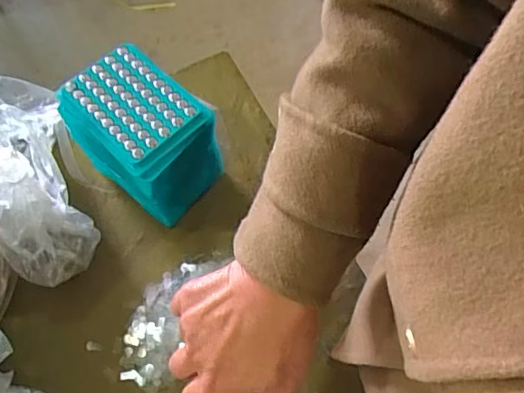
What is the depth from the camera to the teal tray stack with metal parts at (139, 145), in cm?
57.1
